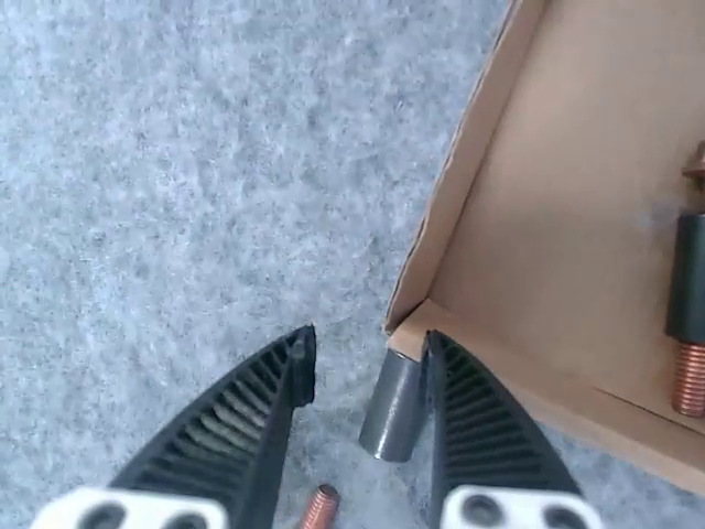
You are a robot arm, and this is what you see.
pixel (300,309) range from camera ... 175 mm
distance pixel (174,92) to pixel (565,190) ... 142 mm
camera-to-pixel (67,131) distance ... 200 mm
range pixel (118,311) to pixel (45,173) ... 66 mm
sensor-to-pixel (524,163) distance ... 153 mm
